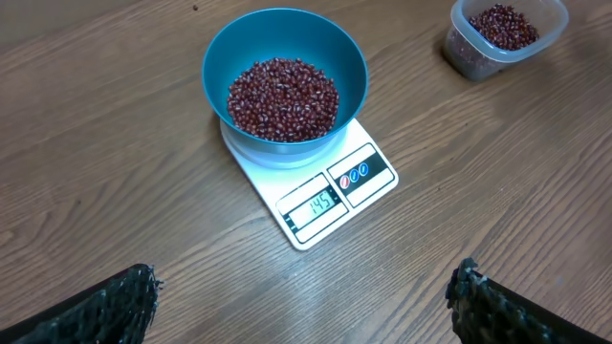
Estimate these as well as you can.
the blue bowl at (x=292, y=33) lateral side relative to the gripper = left
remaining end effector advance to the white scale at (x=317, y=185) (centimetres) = 24.3
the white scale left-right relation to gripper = right
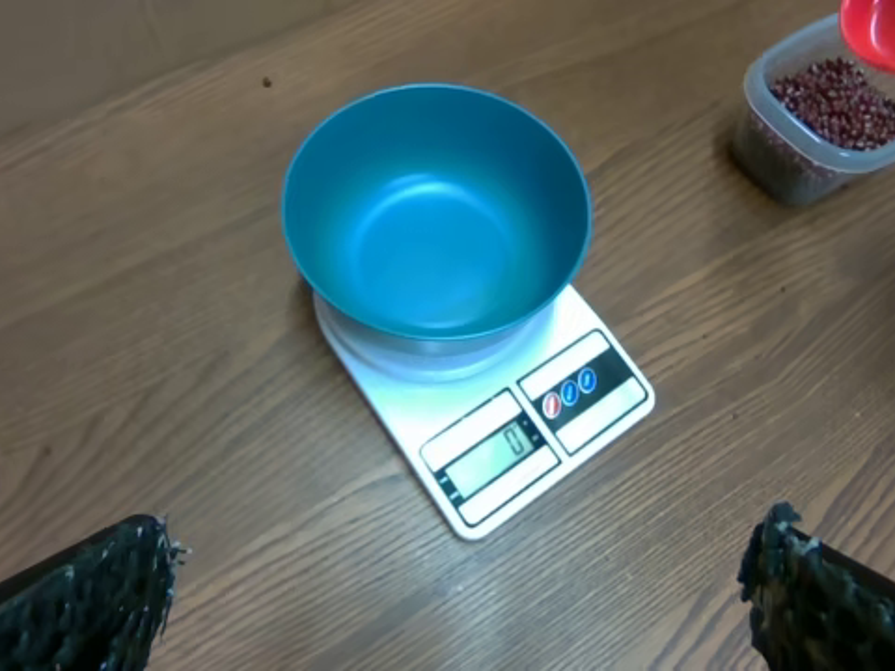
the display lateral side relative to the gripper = right
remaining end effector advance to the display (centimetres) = 22.3
